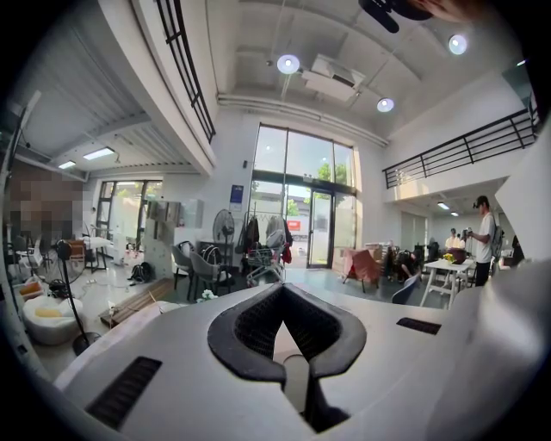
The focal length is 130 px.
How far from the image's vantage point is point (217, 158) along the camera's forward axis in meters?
3.02

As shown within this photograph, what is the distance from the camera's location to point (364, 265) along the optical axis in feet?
7.07

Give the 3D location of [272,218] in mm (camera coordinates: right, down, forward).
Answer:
(-184, -42, 3170)

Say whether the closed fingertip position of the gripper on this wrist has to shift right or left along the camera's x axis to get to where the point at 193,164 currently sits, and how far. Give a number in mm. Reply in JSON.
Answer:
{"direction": "left", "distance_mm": 1797}

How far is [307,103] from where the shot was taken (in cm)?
343.2

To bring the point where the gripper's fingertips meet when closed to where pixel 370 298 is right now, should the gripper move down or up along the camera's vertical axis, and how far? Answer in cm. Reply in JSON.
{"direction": "down", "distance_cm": 134.0}

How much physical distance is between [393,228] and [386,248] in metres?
1.76

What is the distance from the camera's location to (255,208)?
3070mm

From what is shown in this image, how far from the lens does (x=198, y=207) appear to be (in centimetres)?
266.6

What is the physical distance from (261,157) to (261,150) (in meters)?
0.23

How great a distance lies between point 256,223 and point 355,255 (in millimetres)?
2137

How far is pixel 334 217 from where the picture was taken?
384.4 cm

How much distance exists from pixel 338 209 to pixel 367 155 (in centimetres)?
238.3

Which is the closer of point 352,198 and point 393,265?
point 393,265

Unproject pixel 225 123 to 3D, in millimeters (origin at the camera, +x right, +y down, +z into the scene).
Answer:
(-1573, -2770, 3086)

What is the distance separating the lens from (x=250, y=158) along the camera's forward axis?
3221 millimetres

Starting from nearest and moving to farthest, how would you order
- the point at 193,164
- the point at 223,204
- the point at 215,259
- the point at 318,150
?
the point at 215,259 < the point at 193,164 < the point at 223,204 < the point at 318,150

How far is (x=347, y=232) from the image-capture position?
3.91 meters

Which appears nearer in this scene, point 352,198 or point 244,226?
point 244,226

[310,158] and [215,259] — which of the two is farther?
[310,158]

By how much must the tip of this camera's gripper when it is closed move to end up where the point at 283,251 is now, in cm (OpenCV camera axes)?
(8.2, 73.1, 304.2)

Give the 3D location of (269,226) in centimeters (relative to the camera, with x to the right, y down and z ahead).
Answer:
(-24.7, 16.9, 316.8)

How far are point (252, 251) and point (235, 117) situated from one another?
377.6 cm

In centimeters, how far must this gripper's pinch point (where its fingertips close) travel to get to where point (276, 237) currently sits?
228.3

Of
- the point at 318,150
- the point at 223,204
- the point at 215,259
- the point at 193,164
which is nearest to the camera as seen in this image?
the point at 215,259

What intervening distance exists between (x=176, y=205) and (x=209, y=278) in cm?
205.0

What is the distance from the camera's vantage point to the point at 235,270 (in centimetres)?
289.9
